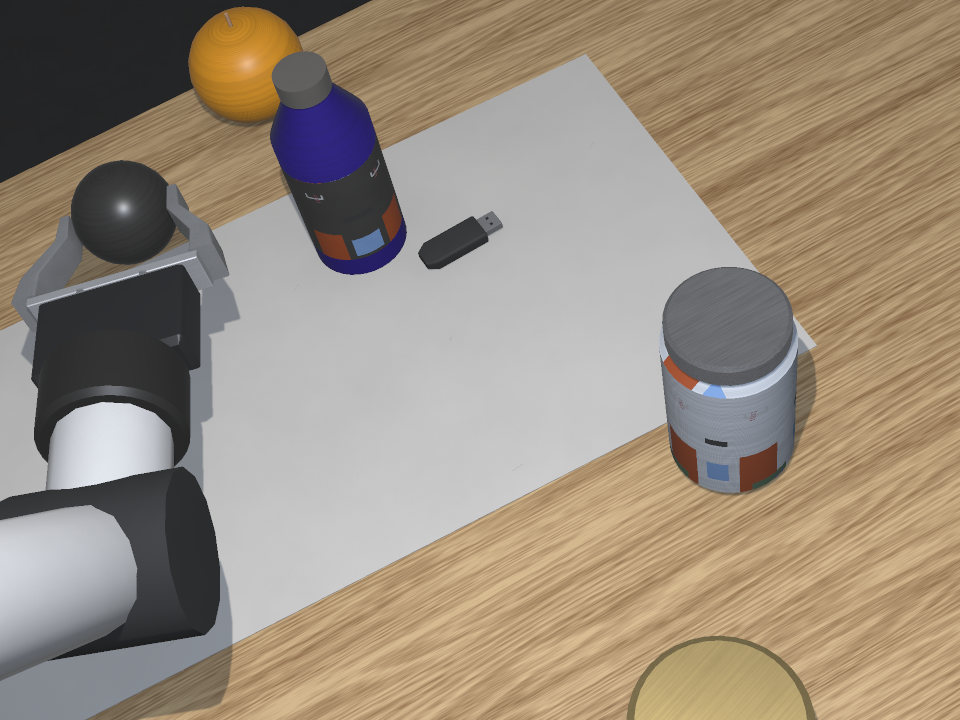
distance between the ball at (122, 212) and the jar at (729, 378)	33 centimetres
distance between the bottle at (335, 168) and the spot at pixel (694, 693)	34 centimetres
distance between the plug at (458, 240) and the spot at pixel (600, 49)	18 centimetres
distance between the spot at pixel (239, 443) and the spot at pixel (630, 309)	24 centimetres
